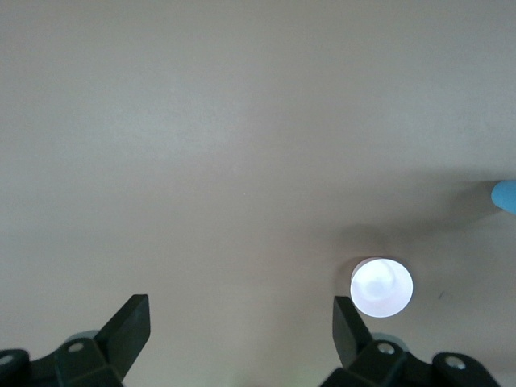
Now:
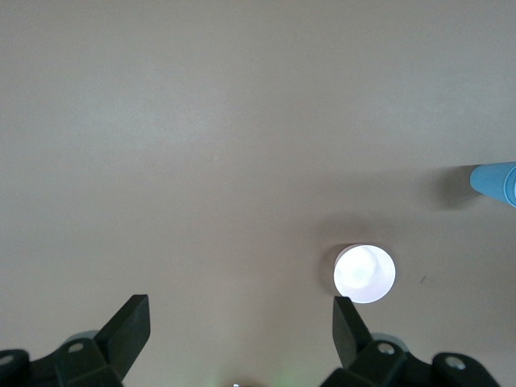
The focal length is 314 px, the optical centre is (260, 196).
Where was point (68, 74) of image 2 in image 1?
[95, 86]
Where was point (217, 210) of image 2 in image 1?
[235, 219]
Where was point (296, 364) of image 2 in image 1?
[310, 376]
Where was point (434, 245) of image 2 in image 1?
[453, 260]
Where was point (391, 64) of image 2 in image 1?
[412, 79]
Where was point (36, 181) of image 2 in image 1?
[62, 188]
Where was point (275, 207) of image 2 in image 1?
[292, 218]
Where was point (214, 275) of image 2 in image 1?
[231, 284]
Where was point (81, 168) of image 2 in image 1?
[105, 176]
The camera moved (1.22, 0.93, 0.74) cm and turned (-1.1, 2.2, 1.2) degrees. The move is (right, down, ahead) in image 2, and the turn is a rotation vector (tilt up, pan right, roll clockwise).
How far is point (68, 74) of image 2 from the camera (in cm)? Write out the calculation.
Same point in image 1: (95, 86)
Lens distortion: small
Corrected for the turn = (95, 86) rotated by (1.1, -2.2, -1.2) degrees = (76, 80)
Parallax in x = 76 - 68 = 8 px, too small to triangulate
Estimated depth ≈ 58.2 cm
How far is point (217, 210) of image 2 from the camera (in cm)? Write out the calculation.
Same point in image 1: (235, 219)
Lens distortion: small
Corrected for the turn = (235, 219) rotated by (1.1, -2.2, -1.2) degrees = (223, 214)
Parallax in x = 223 - 217 = 6 px, too small to triangulate
Estimated depth ≈ 62.2 cm
